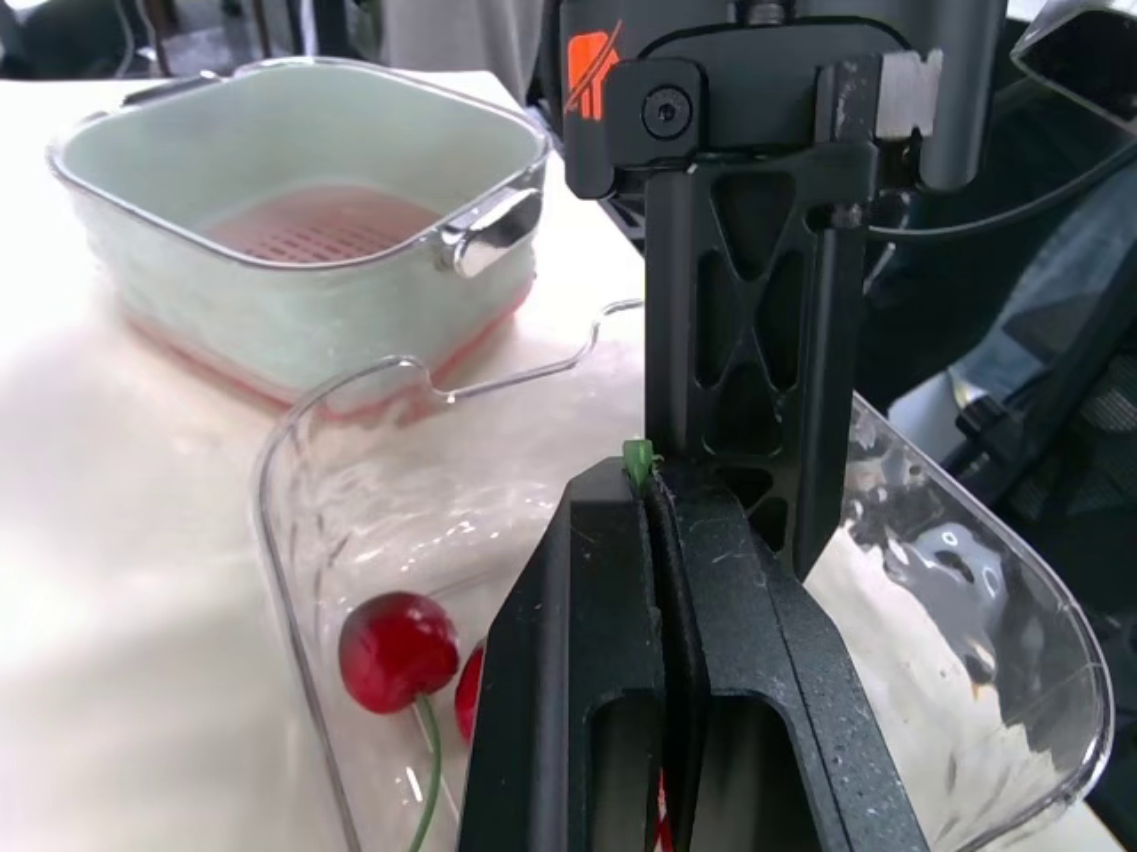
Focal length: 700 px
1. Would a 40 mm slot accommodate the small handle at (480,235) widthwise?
Yep.
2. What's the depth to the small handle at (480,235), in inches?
9.2 in.
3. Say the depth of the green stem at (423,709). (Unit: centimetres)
17.6 cm.
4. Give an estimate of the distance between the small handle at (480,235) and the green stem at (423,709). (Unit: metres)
0.148 m.
